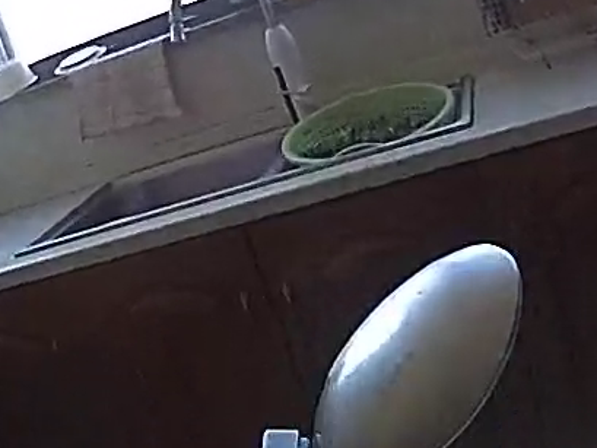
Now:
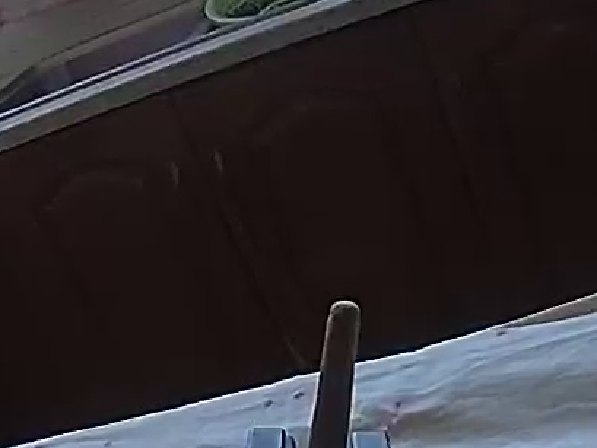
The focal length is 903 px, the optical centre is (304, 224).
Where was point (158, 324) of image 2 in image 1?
[218, 439]
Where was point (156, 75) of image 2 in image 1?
[234, 208]
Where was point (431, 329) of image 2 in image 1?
out of view
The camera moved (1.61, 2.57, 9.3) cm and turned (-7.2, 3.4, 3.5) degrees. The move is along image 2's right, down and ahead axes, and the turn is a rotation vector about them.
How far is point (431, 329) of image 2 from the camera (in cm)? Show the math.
Match in image 1: out of view, so can't triangulate
Depth: about 135.8 cm
